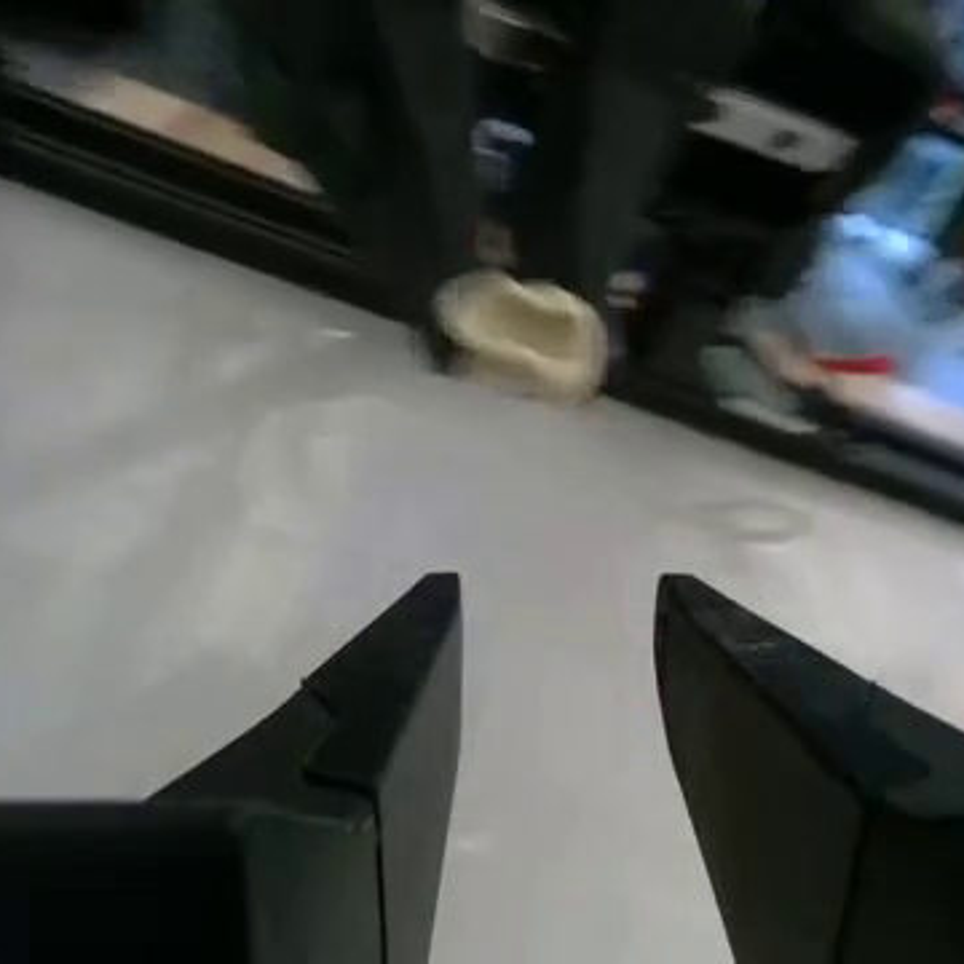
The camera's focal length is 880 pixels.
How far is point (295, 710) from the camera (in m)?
0.07
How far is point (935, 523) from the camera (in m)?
0.49
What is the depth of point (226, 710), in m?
0.23
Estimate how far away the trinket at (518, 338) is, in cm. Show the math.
Real span ~ 1.5 cm
Edges: (508, 383), (532, 281)
Span in the image = sqrt((532 - 508)**2 + (383 - 281)**2) = 105 px
Distance from the camera = focal length * real span / span in the image = 880 * 1.5 / 105 = 12.6 cm
